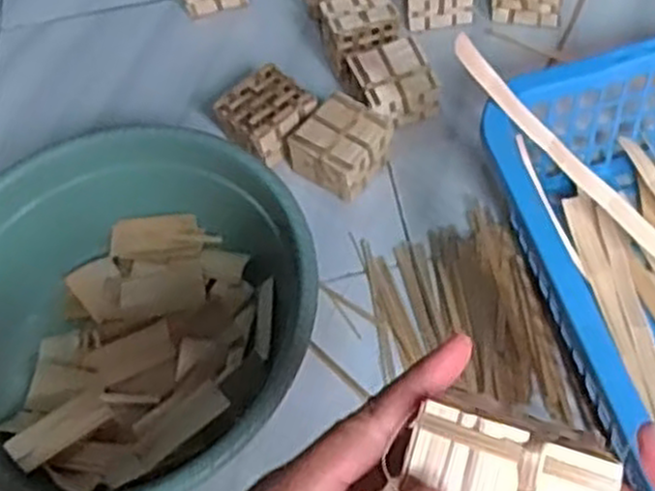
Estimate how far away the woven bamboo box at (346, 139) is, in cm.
71.8
